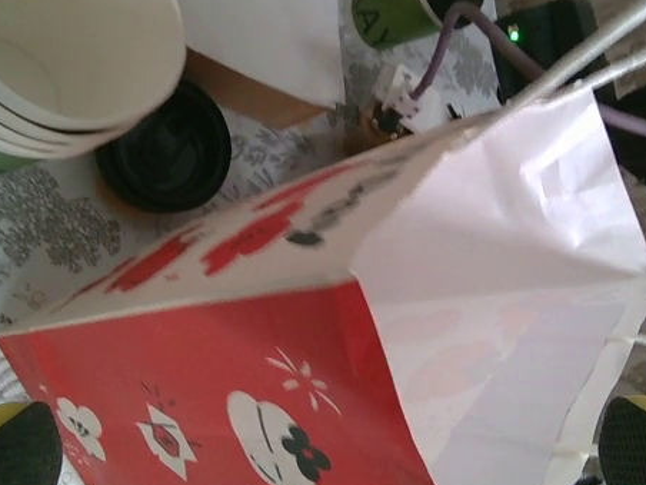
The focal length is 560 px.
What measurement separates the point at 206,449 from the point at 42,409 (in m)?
0.109

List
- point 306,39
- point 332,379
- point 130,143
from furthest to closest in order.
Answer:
point 306,39 → point 130,143 → point 332,379

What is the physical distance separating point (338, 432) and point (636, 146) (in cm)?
30.8

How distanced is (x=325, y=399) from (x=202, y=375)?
0.162ft

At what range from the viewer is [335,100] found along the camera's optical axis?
436 millimetres

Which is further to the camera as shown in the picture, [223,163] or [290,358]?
[223,163]

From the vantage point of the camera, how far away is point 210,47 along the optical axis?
37.3 cm

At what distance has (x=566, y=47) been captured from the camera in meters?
0.376

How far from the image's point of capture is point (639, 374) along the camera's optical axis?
2.510 ft

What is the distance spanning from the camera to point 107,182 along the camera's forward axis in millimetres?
345

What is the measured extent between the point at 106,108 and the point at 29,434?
0.201m

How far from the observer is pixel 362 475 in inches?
5.43

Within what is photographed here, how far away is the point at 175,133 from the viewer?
1.214ft

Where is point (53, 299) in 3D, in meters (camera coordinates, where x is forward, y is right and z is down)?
(0.328, -0.160, 0.034)

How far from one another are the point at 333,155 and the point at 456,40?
31.4 centimetres

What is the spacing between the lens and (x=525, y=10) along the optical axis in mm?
383

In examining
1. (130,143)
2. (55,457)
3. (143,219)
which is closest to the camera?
(55,457)

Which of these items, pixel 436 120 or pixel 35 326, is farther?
pixel 436 120

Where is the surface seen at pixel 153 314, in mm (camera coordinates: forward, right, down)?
(164, -50, 21)

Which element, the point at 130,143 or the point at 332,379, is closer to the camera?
the point at 332,379

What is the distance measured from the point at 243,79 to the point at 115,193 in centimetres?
11.9

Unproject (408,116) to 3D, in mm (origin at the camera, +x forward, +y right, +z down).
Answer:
(410, 63, -93)

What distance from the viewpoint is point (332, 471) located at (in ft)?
0.478
